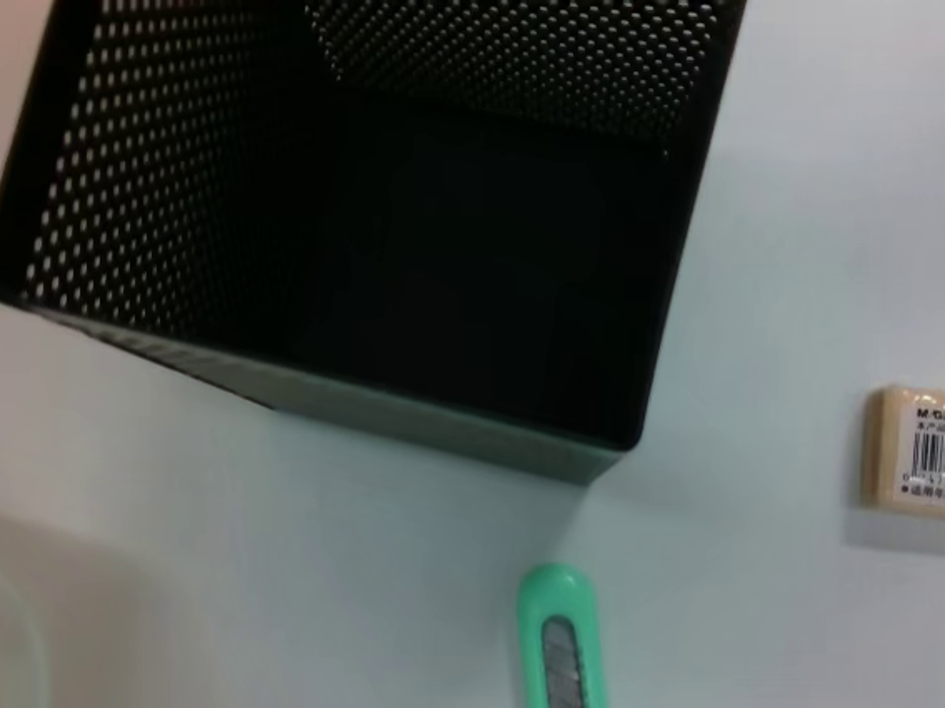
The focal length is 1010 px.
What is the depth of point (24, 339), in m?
0.23
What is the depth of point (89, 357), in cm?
22.8
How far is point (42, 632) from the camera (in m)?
0.22
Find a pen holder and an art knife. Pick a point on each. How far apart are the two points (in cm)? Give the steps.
Pen holder: pixel (360, 217), depth ≈ 22.0 cm
Art knife: pixel (569, 693), depth ≈ 20.1 cm
Difference in the image plane ≈ 10.6 cm
Depth difference = 22.0 - 20.1 = 1.9 cm
Straight-line distance = √(difference in the image plane² + depth difference²) = √(10.6² + 1.9²) = 10.8 cm
